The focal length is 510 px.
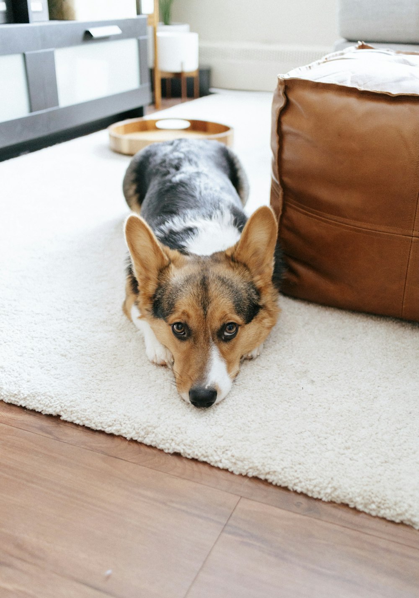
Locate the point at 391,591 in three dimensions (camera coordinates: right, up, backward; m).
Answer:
(0.39, -0.63, -1.10)

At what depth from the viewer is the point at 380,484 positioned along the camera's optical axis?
1.33m

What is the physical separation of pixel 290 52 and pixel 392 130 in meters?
6.10

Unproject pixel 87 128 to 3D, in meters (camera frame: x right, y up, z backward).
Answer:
(-1.27, 1.78, -5.32)

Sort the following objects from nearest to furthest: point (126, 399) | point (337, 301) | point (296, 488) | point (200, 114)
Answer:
point (296, 488) → point (126, 399) → point (337, 301) → point (200, 114)

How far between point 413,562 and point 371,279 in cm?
109

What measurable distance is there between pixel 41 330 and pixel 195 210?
0.79 metres

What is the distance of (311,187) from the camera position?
2012 mm

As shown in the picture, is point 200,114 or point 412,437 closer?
point 412,437

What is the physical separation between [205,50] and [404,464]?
24.5 ft

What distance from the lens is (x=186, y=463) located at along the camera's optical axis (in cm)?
144

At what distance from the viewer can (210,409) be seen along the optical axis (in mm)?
1624

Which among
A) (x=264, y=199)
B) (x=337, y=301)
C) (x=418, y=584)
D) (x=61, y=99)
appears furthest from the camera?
(x=61, y=99)

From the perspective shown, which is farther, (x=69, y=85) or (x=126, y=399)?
(x=69, y=85)

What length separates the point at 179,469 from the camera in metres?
1.42

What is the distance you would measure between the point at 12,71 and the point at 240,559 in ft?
13.1

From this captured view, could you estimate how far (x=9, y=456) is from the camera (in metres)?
1.45

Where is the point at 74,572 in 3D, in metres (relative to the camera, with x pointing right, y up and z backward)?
(-0.30, -0.61, -1.13)

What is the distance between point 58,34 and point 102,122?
1305 millimetres

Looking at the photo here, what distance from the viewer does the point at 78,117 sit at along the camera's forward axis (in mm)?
4773

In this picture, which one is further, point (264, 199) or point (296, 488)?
point (264, 199)

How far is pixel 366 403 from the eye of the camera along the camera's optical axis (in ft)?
5.39

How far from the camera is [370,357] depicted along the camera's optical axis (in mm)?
1885
